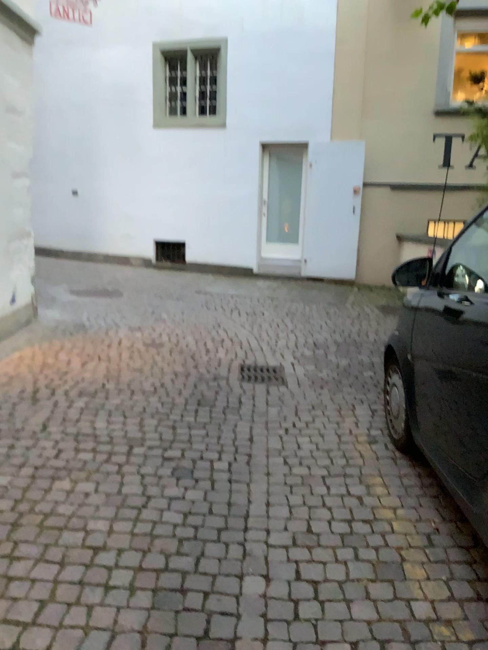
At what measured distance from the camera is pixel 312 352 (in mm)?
4902

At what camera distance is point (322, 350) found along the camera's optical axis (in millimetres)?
4992

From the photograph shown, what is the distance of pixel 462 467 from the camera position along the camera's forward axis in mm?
2084

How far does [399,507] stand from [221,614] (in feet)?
3.28

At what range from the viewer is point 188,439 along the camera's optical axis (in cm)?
308

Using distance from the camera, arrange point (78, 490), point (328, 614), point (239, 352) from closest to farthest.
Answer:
point (328, 614) < point (78, 490) < point (239, 352)

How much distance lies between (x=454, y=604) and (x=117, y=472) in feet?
5.17

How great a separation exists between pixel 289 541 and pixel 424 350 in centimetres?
96

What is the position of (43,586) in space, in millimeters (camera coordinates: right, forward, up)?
(-689, 1873, -928)

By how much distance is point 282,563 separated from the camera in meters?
2.07

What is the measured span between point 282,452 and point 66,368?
1.97m

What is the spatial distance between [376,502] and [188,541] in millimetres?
885

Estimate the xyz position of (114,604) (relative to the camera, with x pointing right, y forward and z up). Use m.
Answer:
(-0.43, 1.82, -0.96)

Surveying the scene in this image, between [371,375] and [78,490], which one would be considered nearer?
[78,490]

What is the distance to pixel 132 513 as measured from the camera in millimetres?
2328

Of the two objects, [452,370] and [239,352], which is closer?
[452,370]

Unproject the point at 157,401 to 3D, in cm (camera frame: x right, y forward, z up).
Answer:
(-57, 360, -55)

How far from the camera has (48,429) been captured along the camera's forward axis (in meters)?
3.08

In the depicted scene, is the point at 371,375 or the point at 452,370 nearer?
the point at 452,370

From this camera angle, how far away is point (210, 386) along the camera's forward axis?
395cm

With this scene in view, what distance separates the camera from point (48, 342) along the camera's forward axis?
475 centimetres

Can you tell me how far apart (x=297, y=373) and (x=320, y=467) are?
1534 millimetres

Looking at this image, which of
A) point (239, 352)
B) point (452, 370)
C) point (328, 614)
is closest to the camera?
point (328, 614)
